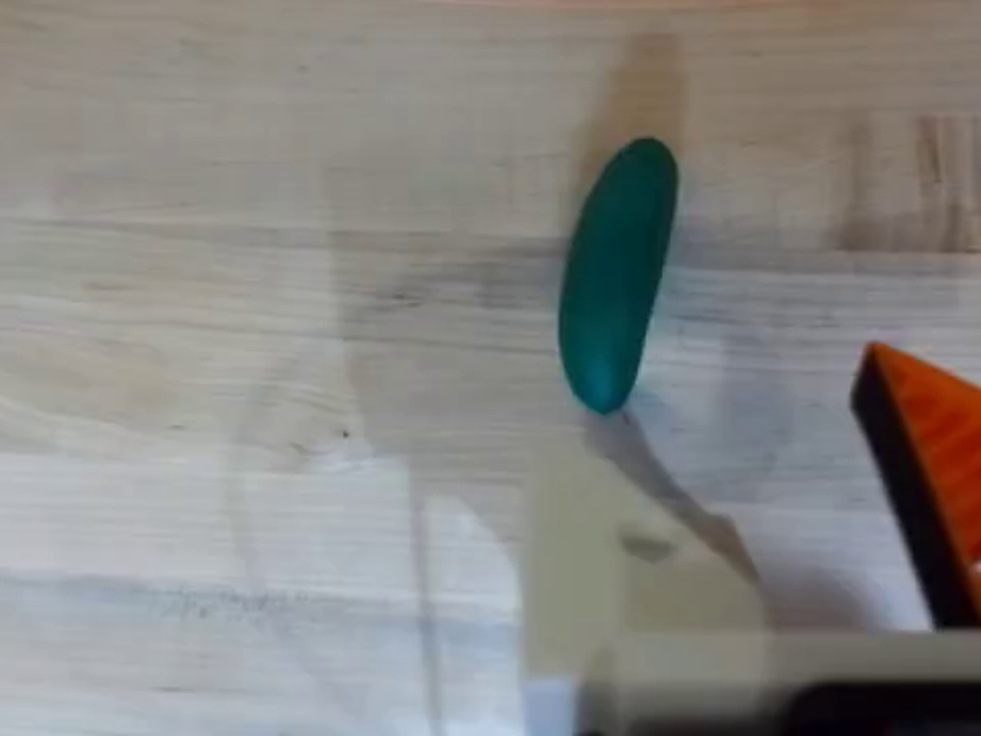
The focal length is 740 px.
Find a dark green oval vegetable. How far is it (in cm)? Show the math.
Pixel: (626, 221)
Edges: (582, 399), (645, 139)
Span in pixels = sqrt((645 - 582)^2 + (399 - 139)^2) = 268 px
True span: about 8.9 cm
Depth = focal length * true span / span in pixels = 740 * 8.9 / 268 = 24.6 cm
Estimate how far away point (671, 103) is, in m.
0.278
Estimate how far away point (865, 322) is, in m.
0.268
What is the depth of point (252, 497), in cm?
28.6
